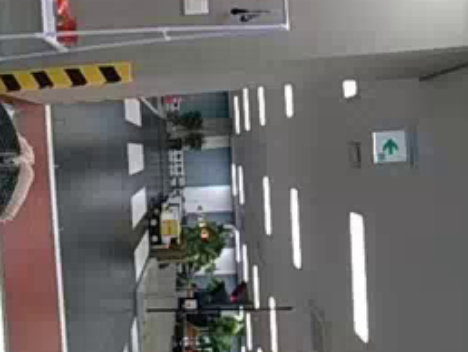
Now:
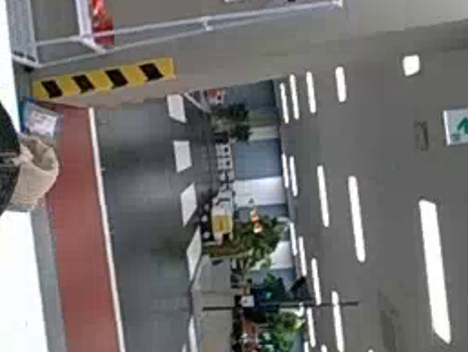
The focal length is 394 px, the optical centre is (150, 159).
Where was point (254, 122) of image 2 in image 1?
[208, 131]
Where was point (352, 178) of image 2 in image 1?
[294, 190]
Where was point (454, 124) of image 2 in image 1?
[380, 144]
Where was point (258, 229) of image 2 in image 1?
[205, 235]
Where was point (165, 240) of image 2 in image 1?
[114, 241]
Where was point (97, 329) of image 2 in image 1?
[40, 325]
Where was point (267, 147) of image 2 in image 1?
[218, 156]
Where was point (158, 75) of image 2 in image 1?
[117, 78]
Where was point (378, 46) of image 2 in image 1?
[319, 69]
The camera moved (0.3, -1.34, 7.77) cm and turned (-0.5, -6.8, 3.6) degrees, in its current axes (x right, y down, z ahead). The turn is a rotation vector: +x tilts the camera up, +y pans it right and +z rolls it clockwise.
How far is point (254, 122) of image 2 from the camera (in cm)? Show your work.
Same point in image 1: (208, 131)
Lens distortion: small
Without the rotation = (208, 131) rotated by (0.5, 6.8, -3.6) degrees = (255, 122)
Disparity in x = 255 - 254 = 1 px, too small to triangulate
Depth by eye ~ 1300.9 cm
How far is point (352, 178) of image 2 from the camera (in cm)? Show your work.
Same point in image 1: (294, 190)
Lens distortion: small
Without the rotation = (294, 190) rotated by (0.5, 6.8, -3.6) degrees = (351, 177)
Disparity in x = 351 - 352 = -1 px, too small to triangulate
Depth by eye ~ 584.3 cm
